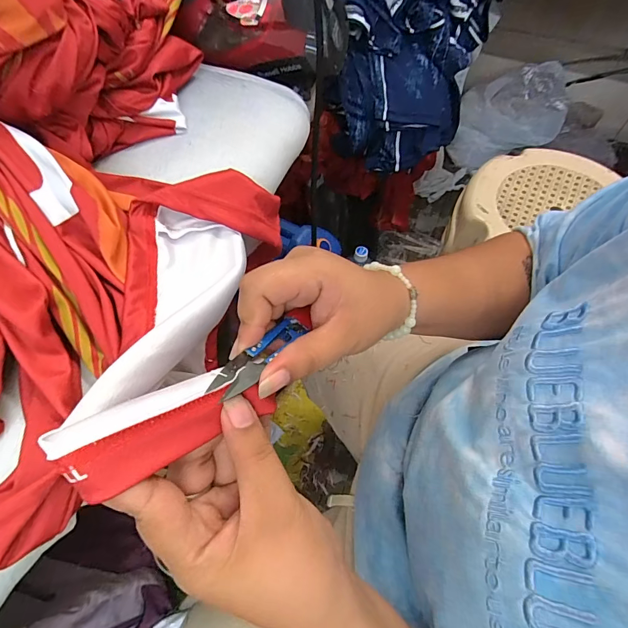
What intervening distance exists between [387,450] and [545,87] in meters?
1.468

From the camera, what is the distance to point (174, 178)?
0.402 m

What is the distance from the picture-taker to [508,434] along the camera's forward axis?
23.0cm

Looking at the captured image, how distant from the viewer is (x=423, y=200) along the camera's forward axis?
136.5cm

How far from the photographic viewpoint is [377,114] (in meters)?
0.716

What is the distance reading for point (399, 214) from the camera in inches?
39.40

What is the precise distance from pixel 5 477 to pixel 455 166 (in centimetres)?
150.2

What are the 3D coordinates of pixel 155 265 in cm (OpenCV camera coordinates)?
(-13.5, -4.1, 33.0)

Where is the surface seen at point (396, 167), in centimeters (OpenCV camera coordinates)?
(17.1, -30.5, 80.8)

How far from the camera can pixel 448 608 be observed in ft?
0.753

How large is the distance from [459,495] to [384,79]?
70.0 centimetres

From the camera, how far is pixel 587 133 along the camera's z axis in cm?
133.8

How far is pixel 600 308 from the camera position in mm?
210

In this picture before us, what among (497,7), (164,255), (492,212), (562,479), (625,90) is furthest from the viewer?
(625,90)

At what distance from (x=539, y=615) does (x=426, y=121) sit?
2.626 feet

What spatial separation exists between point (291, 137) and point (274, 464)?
0.397 meters

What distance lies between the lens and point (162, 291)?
318mm

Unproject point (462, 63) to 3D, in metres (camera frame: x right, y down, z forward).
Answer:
(0.289, -0.490, 0.756)

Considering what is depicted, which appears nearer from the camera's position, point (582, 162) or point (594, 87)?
point (582, 162)

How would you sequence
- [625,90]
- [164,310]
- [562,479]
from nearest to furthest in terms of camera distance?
[562,479]
[164,310]
[625,90]

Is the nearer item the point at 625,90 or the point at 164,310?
the point at 164,310

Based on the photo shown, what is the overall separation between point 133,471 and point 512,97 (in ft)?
5.094

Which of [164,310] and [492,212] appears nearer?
[164,310]
